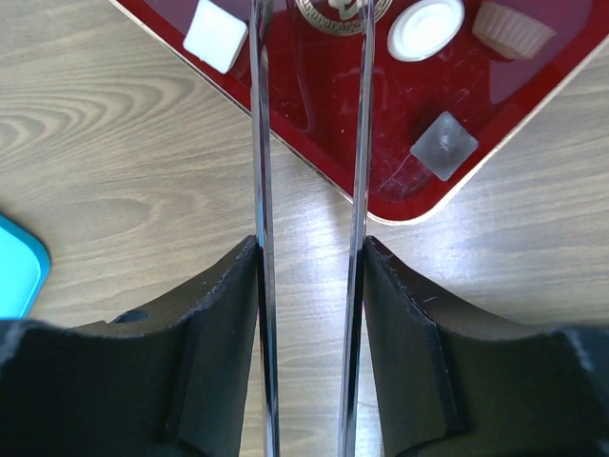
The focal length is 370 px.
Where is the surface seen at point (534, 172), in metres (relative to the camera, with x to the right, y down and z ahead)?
(0.135, -0.035, 0.221)

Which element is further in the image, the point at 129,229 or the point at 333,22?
the point at 129,229

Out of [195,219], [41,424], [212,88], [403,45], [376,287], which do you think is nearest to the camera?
[41,424]

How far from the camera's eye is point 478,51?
205 millimetres

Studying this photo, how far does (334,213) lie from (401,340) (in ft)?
0.533

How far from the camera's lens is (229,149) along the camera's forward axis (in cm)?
23.6

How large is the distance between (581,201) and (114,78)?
0.297 m

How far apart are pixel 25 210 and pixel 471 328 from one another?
1.012 feet

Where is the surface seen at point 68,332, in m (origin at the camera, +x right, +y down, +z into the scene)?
(-0.025, 0.010, 0.038)

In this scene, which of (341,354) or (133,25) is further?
(341,354)

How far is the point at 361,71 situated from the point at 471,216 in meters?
0.111

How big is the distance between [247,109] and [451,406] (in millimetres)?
203

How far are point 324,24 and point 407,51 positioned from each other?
5.0 cm

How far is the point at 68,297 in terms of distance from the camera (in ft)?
0.925

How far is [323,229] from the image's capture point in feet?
0.807

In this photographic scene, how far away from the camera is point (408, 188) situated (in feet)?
0.750

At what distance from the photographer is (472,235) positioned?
0.775ft

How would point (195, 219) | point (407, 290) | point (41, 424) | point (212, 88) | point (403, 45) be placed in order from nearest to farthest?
1. point (41, 424)
2. point (407, 290)
3. point (403, 45)
4. point (212, 88)
5. point (195, 219)

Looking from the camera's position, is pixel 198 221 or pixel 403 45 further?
pixel 198 221

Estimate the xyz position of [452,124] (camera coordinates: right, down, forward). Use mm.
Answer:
(78, -58, 201)

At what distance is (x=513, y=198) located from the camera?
8.93 inches

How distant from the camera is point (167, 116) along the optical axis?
0.234m

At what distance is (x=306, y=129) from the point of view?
0.228 m
